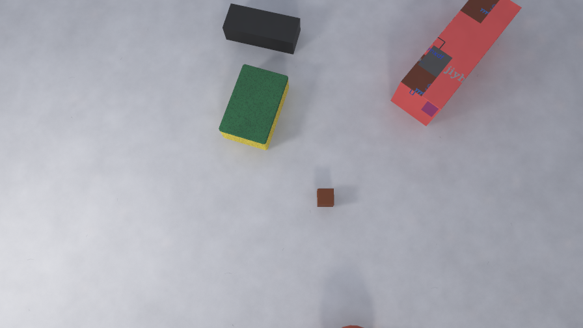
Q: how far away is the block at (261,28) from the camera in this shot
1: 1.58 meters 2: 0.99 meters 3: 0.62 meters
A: 3
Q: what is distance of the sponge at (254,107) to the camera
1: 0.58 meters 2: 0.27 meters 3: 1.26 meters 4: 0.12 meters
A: 1
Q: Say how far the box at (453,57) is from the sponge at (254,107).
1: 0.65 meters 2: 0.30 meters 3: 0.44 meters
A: 2
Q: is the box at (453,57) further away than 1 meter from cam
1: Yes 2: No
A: 2
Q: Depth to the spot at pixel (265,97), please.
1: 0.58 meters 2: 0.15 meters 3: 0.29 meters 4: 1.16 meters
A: 1
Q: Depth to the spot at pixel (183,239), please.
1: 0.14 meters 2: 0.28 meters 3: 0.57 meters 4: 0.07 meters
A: 3
